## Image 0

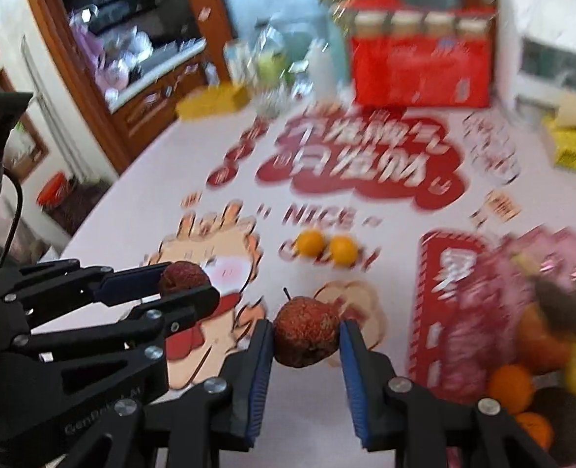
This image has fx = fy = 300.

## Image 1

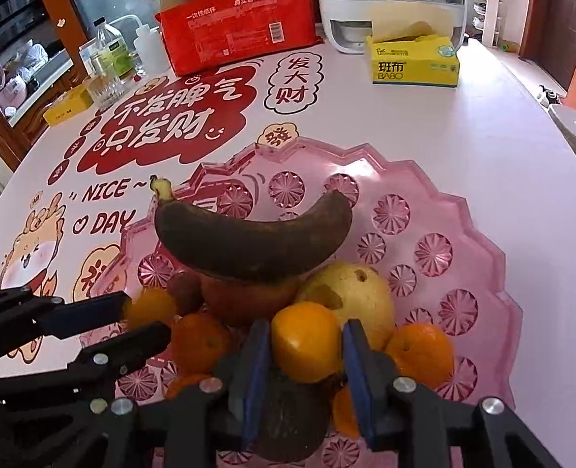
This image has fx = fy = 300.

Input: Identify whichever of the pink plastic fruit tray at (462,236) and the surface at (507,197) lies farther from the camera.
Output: The surface at (507,197) is farther.
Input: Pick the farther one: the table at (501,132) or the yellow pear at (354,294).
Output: The table is the farther one.
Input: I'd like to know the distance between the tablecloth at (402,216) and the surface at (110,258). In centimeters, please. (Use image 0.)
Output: Around 44.8 cm.
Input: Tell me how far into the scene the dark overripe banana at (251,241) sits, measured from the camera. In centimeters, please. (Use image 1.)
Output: I'd say 15.7 cm.
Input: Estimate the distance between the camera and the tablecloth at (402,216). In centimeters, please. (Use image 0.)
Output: It's about 35.4 cm away.
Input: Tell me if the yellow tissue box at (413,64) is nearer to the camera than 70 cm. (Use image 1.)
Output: yes
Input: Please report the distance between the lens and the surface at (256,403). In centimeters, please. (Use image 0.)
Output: Roughly 7.7 cm from the viewpoint.
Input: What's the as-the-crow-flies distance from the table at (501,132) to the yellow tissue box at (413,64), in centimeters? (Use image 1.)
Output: Straight line: 15.3 cm.
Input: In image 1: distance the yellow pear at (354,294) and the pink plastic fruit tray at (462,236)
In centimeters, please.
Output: Around 8.1 cm.
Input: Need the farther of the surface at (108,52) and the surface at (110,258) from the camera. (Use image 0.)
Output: The surface at (108,52) is farther.
